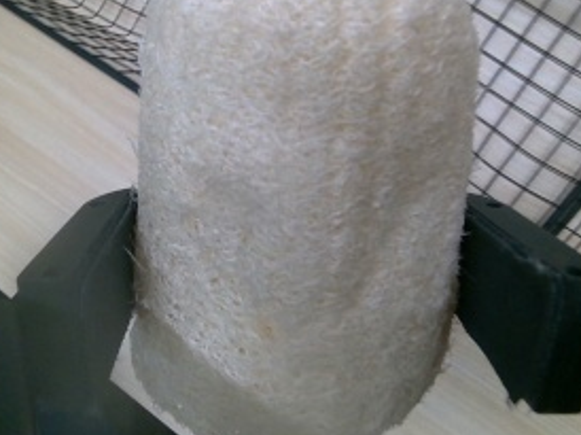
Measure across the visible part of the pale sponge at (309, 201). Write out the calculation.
Physical size ~ 5.6 cm
Endpoints: (138, 194), (462, 208)
Size in pixels = sqrt((462 - 138)**2 + (208 - 194)**2) = 324 px
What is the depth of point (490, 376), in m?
0.23
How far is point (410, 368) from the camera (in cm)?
8.1
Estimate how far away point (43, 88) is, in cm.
29.6
